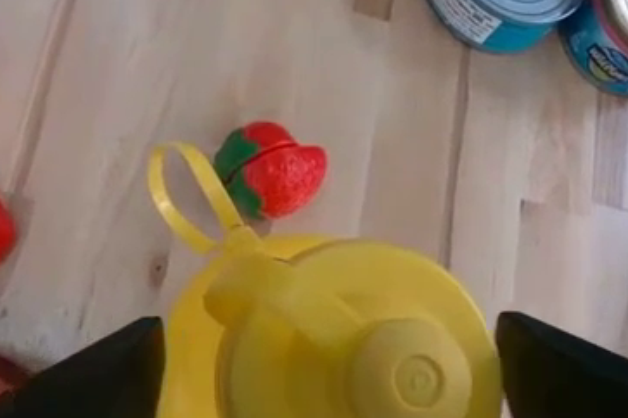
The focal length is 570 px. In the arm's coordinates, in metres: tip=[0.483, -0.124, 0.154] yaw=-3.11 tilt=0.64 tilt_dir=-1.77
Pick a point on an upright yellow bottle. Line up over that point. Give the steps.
Upright yellow bottle: pixel (327, 373)
Where the gripper would land: (344, 346)
Offset right in the picture: about -0.009 m
Offset up in the picture: about -0.007 m
Picture right, in the arm's axes = (cos(yaw), sin(yaw)) = (cos(-3.11), sin(-3.11)) = (-1.000, -0.032)
Picture up, in the arm's axes = (-sin(yaw), cos(yaw)) = (0.032, -1.000)
Move = offset right * picture right + offset up * picture up = -0.009 * (-1.000, -0.032) + (-0.007) * (0.032, -1.000) = (0.009, 0.007) m
Target = tip + move = (0.483, -0.124) + (0.009, 0.007) = (0.492, -0.117) m
Length of the move = sqrt(0.009^2 + 0.007^2) = 0.011 m
Lined up before the move (within 0.02 m)? 0.011 < 0.02, so yes
